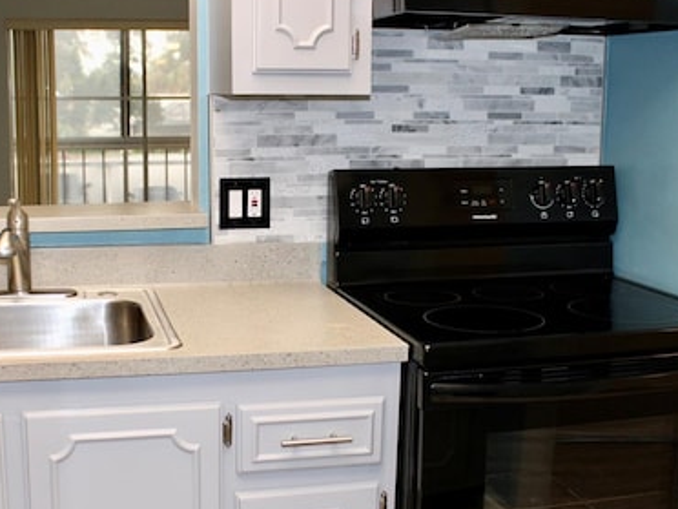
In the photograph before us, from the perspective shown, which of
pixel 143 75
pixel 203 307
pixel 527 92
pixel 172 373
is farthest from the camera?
pixel 143 75

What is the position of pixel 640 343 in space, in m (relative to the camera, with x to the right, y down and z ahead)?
(0.56, 0.17, 1.86)

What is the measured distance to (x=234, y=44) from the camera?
189 centimetres

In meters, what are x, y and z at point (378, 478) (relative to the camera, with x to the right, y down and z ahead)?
(0.07, 0.42, 1.83)

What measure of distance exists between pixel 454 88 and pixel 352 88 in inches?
18.6

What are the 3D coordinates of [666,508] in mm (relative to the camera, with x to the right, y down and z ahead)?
(645, 502, 1972)

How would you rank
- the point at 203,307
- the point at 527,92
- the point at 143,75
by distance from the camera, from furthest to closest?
1. the point at 143,75
2. the point at 527,92
3. the point at 203,307

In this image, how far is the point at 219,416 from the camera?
1.73 m

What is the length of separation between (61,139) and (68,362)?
17.8 ft

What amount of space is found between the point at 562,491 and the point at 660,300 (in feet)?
1.76

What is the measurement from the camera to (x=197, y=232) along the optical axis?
2.24 m

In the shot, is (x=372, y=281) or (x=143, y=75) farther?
(x=143, y=75)

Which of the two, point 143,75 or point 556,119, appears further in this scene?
point 143,75

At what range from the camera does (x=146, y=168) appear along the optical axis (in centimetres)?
693

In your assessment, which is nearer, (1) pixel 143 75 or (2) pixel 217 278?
(2) pixel 217 278

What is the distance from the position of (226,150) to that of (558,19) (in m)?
0.78

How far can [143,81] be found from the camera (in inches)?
269

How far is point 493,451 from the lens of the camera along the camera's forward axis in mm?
1794

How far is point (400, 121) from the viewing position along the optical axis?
2.34m

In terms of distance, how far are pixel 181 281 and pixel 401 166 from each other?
0.60m

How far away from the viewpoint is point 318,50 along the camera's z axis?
6.34 feet

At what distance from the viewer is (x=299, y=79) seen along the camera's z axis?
76.6 inches

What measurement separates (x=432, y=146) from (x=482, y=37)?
280mm
